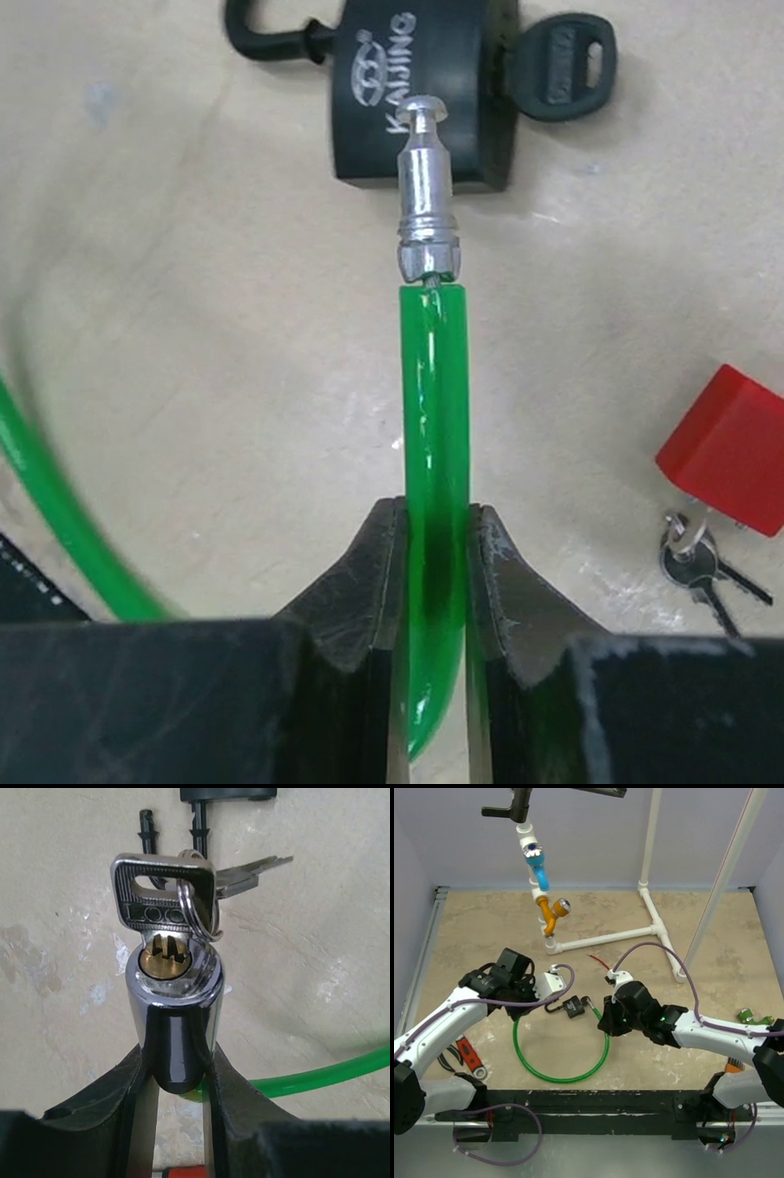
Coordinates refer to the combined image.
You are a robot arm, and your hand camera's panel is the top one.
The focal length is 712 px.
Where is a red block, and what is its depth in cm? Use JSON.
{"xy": [748, 449], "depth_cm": 16.4}
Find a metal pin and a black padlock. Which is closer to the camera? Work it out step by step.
Metal pin: at (428, 188), depth ≈ 12.5 cm
Black padlock: at (376, 98), depth ≈ 19.2 cm
Comparison: 12.5 < 19.2
Closer to the camera: metal pin
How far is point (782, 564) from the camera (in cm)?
18.6
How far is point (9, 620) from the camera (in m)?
0.30
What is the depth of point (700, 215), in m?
0.19
